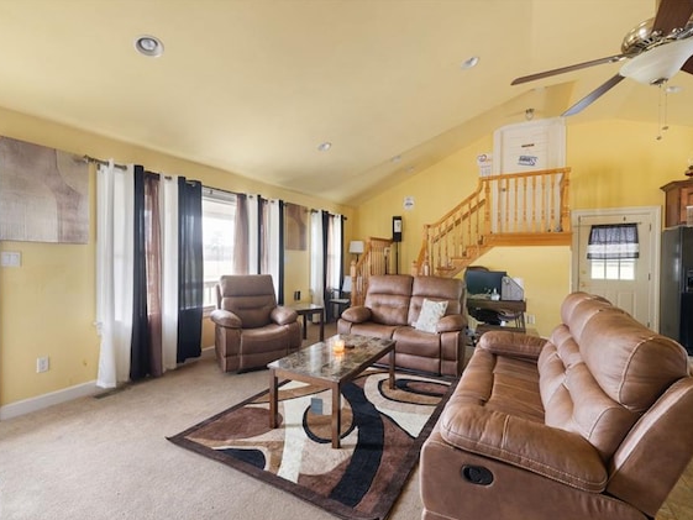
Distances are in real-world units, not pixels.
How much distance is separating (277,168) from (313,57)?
2.02 m

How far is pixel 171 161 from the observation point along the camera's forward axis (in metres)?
3.71

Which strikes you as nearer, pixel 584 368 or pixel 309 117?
pixel 584 368

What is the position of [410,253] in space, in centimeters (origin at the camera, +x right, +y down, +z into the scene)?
(132, -13, 695)

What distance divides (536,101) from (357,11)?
3.82m

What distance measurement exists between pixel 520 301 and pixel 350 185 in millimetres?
3341

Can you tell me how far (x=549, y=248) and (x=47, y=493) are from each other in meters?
6.35

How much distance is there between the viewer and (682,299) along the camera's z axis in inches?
171

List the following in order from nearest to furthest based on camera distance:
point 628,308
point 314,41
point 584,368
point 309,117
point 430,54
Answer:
point 584,368
point 314,41
point 430,54
point 309,117
point 628,308

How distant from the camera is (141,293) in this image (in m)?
3.26

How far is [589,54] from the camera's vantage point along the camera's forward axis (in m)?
3.48

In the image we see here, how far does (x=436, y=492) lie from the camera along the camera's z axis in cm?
133

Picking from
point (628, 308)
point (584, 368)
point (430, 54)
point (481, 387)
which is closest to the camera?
point (584, 368)

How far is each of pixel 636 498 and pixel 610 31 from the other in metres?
3.74

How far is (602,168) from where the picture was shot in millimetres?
5302

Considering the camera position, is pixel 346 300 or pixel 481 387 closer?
pixel 481 387

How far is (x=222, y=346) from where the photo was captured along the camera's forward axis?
3.42m

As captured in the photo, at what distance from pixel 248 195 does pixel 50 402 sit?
117 inches

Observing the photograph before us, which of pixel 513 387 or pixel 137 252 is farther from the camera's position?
pixel 137 252

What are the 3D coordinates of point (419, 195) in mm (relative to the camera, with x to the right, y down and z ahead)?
(1475, -1307, 6837)

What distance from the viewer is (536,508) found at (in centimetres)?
119

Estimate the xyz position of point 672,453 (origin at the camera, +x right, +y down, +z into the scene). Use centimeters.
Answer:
(103, 62, 108)

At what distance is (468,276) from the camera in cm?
538
